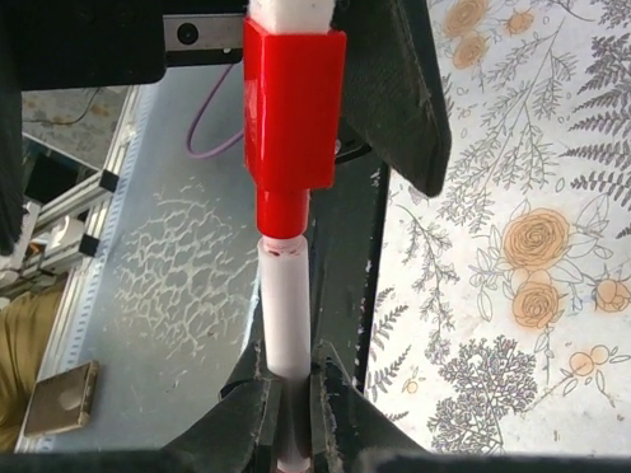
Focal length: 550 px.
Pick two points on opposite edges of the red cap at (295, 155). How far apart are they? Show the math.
Real size ≈ 3.2 cm
Edges: (295, 34), (295, 235)
Size in the image = 235 − 34 = 201 px
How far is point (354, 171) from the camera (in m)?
0.459
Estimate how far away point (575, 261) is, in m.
0.303
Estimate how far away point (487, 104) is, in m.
0.385
